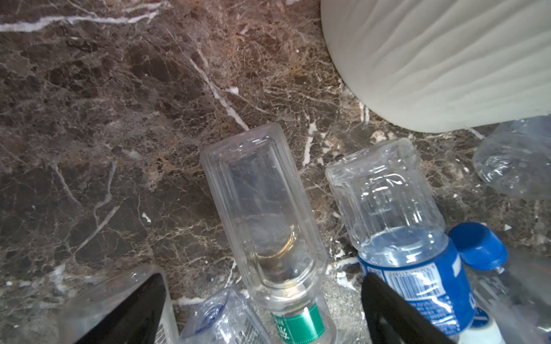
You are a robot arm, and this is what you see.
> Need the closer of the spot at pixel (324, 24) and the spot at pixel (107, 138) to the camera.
The spot at pixel (107, 138).
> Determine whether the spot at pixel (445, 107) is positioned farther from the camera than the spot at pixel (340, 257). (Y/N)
N.
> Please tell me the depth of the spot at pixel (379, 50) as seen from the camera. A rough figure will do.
15 cm.
